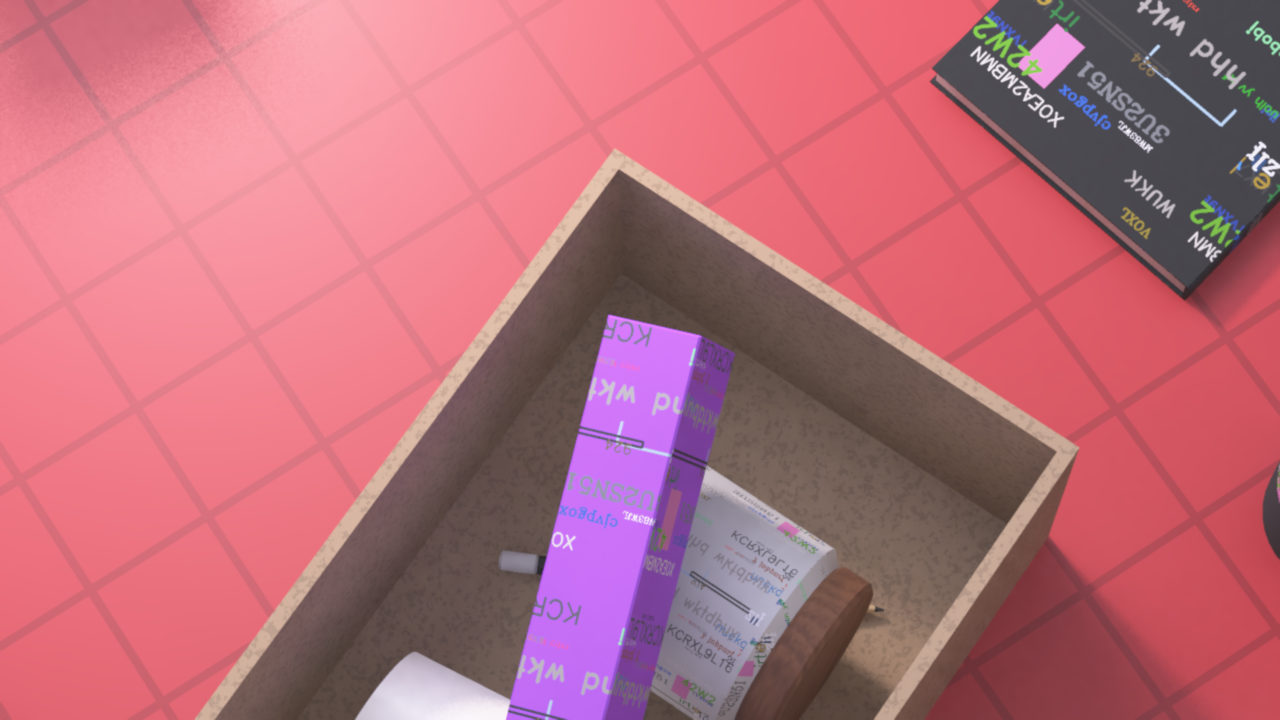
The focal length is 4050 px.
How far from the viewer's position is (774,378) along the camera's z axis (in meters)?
1.565

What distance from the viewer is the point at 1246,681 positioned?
153.1 cm

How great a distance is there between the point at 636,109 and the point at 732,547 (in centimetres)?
22.4

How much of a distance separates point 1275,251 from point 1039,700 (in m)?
0.204

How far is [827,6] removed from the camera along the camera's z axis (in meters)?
1.615

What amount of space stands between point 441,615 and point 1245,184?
1.162 feet

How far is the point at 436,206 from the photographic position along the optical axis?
159.0 cm

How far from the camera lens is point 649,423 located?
4.593 ft

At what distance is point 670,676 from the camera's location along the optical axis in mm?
1463

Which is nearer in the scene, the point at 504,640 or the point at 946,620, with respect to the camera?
the point at 946,620

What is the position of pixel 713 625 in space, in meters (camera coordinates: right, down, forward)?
(0.026, 0.095, 1.448)

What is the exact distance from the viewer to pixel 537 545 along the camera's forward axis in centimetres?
154.5

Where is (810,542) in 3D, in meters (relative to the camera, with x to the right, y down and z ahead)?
(0.062, 0.066, 1.472)

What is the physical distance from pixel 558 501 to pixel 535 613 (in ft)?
0.498

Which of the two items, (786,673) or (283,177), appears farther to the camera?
(283,177)

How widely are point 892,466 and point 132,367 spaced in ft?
0.973

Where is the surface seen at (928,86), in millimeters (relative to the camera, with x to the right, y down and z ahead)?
(114, -108, 1605)

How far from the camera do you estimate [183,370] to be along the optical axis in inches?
61.82

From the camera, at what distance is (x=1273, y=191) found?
5.167ft

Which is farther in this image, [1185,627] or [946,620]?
[1185,627]

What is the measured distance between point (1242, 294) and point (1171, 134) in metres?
0.068
